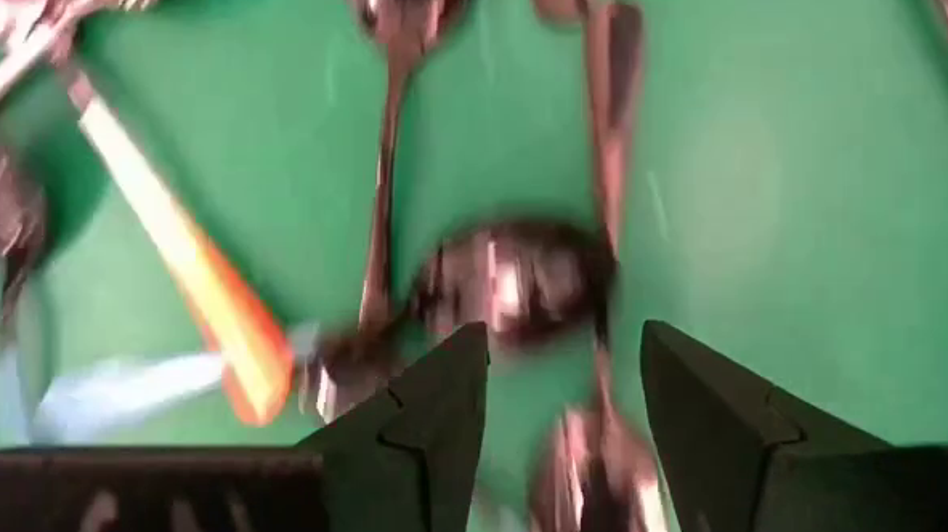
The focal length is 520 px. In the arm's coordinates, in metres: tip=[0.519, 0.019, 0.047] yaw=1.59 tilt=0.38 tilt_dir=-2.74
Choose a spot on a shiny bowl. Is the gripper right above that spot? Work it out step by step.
Shiny bowl: at (512, 279)
Where the gripper would land: (566, 323)
Gap right in the image: about -0.015 m
Gap up in the image: about 0.012 m
Image right, in the arm's axes = (cos(yaw), sin(yaw)) = (cos(1.59), sin(1.59)) = (-0.019, 1.000)
Image up, in the arm's axes = (-sin(yaw), cos(yaw)) = (-1.000, -0.019)
Move = gap right * image right + gap up * image up = -0.015 * (-0.019, 1.000) + 0.012 * (-1.000, -0.019) = (-0.012, -0.015) m
Target = tip + move = (0.519, 0.019) + (-0.012, -0.015) = (0.507, 0.004) m
Distance to move = sqrt((-0.012)^2 + (-0.015)^2) = 0.019 m
Lined up (within 0.02 m)? 0.019 < 0.02, so yes
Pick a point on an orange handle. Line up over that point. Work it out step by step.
Orange handle: at (191, 271)
Where the gripper would land: (566, 323)
Gap right in the image: about -0.118 m
Gap up in the image: about 0.013 m
Image right, in the arm's axes = (cos(yaw), sin(yaw)) = (cos(1.59), sin(1.59)) = (-0.019, 1.000)
Image up, in the arm's axes = (-sin(yaw), cos(yaw)) = (-1.000, -0.019)
Move = gap right * image right + gap up * image up = -0.118 * (-0.019, 1.000) + 0.013 * (-1.000, -0.019) = (-0.011, -0.118) m
Target = tip + move = (0.519, 0.019) + (-0.011, -0.118) = (0.508, -0.099) m
Distance to move = sqrt((-0.011)^2 + (-0.118)^2) = 0.119 m
Lined up before moving (within 0.02 m)? 0.119 >= 0.02, so no
